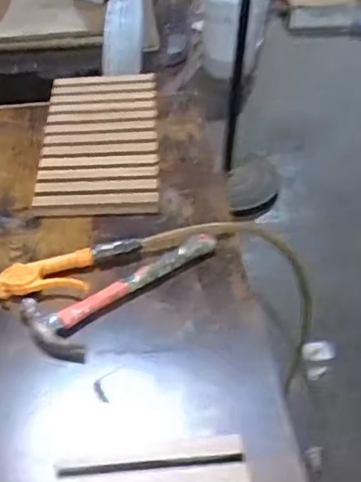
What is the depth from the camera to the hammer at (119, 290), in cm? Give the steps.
Opposite edges: (21, 316), (217, 243)
Physical size across the view ~ 26.5 cm
Size in the image = sqrt((217 - 21)**2 + (316 - 243)**2) = 209 px
Focal length ~ 570 px
Depth = focal length * physical size / size in the image = 570 * 26.5 / 209 = 72.3 cm
